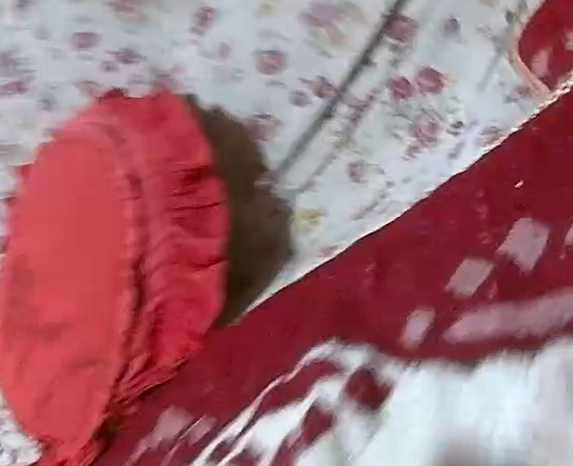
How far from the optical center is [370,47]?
44.1cm

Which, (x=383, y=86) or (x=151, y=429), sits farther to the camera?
(x=383, y=86)

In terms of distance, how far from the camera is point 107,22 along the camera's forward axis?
54.3 cm

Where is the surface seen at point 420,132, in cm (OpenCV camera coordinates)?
(11.1, -8.9, 43.9)

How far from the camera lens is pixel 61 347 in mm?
454

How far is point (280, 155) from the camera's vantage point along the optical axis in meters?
0.487

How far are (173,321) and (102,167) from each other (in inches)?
6.19

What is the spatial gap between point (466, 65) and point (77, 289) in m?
0.384

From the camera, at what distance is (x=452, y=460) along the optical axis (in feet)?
0.539

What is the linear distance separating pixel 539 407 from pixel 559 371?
1.4cm

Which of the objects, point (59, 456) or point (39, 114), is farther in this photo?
point (39, 114)

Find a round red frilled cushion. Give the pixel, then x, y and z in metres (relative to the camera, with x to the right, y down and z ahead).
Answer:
(113, 278), at (-0.146, 0.034, 0.436)

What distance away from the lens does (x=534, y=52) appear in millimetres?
353

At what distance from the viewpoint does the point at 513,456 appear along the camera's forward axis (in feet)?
0.482

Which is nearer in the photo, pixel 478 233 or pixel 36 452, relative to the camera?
pixel 478 233

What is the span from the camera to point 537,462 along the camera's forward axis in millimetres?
138

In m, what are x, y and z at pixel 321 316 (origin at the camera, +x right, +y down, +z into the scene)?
(0.019, 0.045, 0.287)

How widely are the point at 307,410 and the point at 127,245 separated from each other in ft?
0.850
